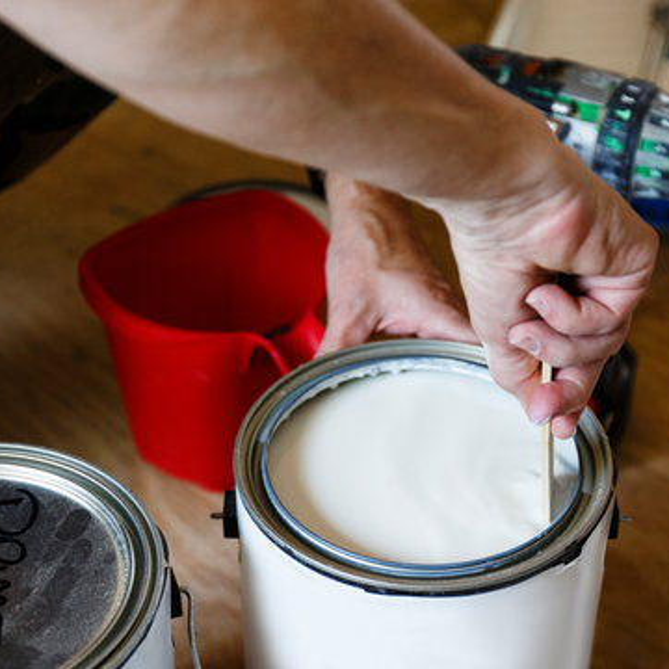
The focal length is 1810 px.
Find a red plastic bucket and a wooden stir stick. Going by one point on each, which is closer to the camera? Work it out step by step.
Red plastic bucket: pixel (207, 320), depth ≈ 98.2 cm
Wooden stir stick: pixel (547, 454), depth ≈ 71.4 cm
Compare the depths: 71.4 < 98.2
Closer to the camera: wooden stir stick
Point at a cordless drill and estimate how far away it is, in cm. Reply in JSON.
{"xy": [649, 134], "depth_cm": 88.5}
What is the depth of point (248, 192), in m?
0.94
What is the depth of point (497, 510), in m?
0.72
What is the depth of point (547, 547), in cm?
68.7
